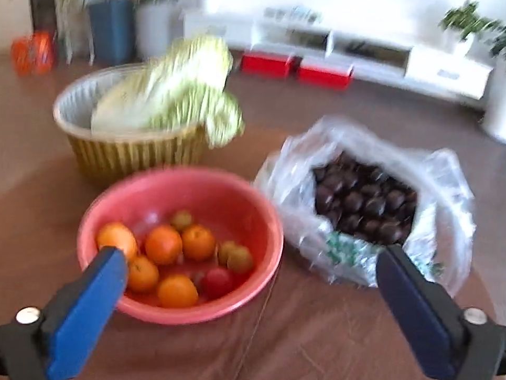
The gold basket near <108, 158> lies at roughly 0.374 metres from the camera.
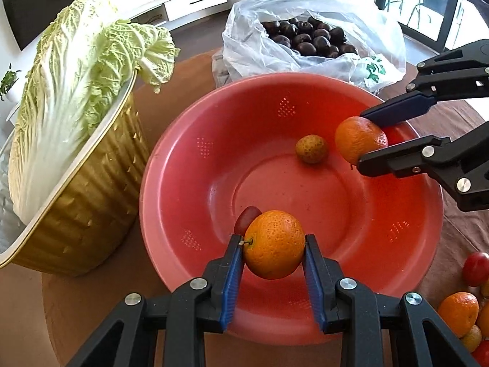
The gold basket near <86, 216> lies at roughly 0.112 metres from the camera.
